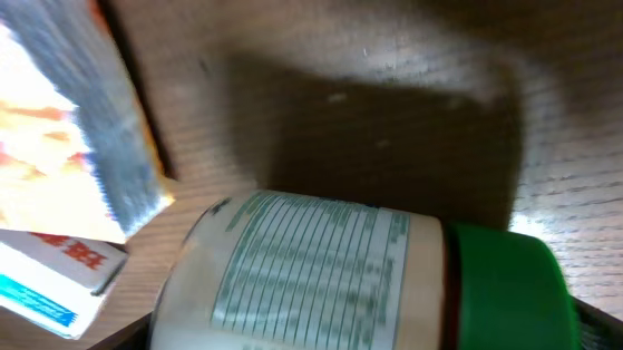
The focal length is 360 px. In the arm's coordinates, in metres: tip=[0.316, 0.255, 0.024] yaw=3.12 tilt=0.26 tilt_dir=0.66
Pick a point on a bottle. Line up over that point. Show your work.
Bottle: pixel (312, 301)
Going straight down, the gripper lands at: (376, 239)
Error right in the picture ≈ -0.005 m
Error up in the picture ≈ 0.026 m, ignoring height (the point only appears below the landing spot because of the viewpoint)
Picture right, in the arm's axes = (cos(yaw), sin(yaw)) = (cos(3.12), sin(3.12)) = (-1.000, 0.022)
Picture up, in the arm's axes = (-sin(yaw), cos(yaw)) = (-0.022, -1.000)
Move = error right · picture right + error up · picture up = -0.005 · (-1.000, 0.022) + 0.026 · (-0.022, -1.000) = (0.004, -0.026) m
Target = tip + move = (0.316, 0.255) + (0.004, -0.026) = (0.320, 0.229) m
Length of the move = √(0.004² + (-0.026)²) = 0.026 m
Already lined up (within 0.02 m)? 0.026 ≥ 0.02, so no
